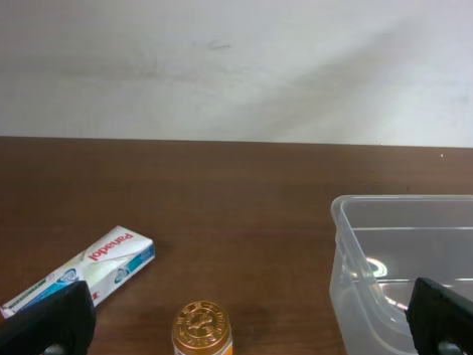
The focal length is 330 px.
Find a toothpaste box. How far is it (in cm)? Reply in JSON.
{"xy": [118, 255], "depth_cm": 31.1}
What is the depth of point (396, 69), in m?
0.590
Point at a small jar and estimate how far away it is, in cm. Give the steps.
Location: (203, 342)
Endpoints: (172, 331), (230, 331)
Size in pixels = 230 − 172 = 58 px
Real size ≈ 4.0 cm
Depth = focal length × real size ÷ size in pixels = 330 × 4.0 ÷ 58 = 22.8 cm
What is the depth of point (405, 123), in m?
0.639
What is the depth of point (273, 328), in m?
0.281
